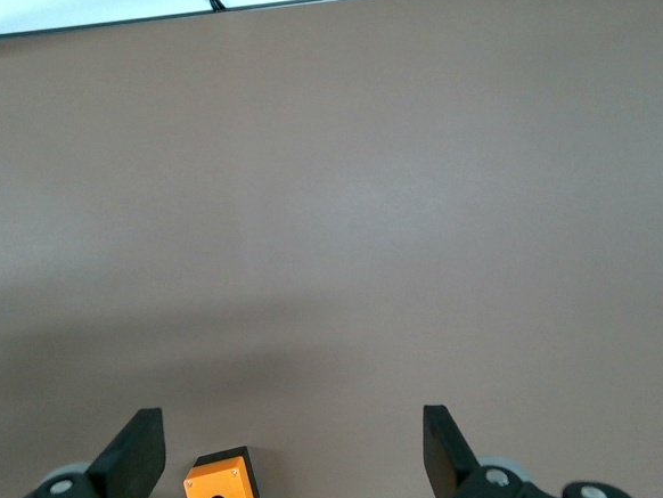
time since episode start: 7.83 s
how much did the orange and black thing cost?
can't tell from the photo
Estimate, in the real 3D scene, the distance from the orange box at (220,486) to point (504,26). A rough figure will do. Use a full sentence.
The vector from the orange box at (220,486) to point (504,26) has a length of 28 inches.
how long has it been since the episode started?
7.83 s
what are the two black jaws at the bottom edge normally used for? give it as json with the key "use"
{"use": "grasping and holding objects"}
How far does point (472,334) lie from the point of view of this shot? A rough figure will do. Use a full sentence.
The camera sees point (472,334) at a depth of 24 inches.
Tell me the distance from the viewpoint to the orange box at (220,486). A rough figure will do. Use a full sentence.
The estimated depth of the orange box at (220,486) from the camera is 22 inches.
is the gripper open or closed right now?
it's open
